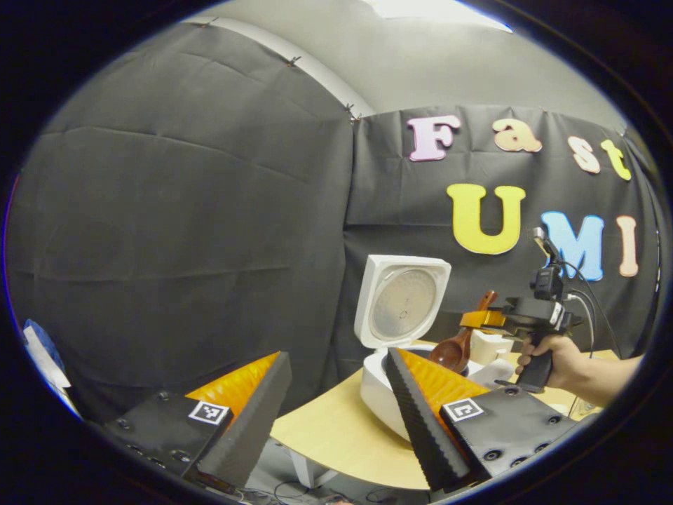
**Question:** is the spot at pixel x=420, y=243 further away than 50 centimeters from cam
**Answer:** yes

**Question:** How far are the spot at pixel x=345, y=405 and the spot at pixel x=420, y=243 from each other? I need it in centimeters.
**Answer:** 83.2 centimeters

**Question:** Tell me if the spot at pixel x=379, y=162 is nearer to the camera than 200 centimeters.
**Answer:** yes

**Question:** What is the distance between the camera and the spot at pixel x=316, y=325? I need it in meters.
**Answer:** 1.052 meters

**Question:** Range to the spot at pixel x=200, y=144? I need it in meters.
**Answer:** 0.504 meters

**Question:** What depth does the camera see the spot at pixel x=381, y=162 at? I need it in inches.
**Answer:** 47.1 inches

